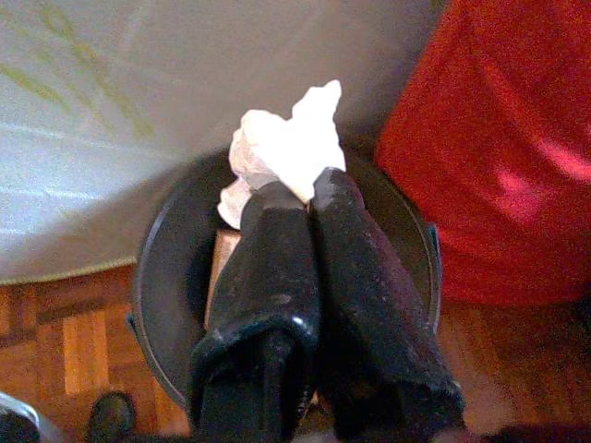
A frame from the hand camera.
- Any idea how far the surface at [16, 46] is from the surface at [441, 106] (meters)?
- Looks like 0.272 meters.
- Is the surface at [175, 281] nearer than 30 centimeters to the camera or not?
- Nope.
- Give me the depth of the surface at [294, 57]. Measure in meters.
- Somewhere near 0.293 meters.
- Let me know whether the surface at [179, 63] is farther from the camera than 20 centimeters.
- Yep.
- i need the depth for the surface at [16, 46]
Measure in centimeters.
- Roughly 22.6 centimeters.
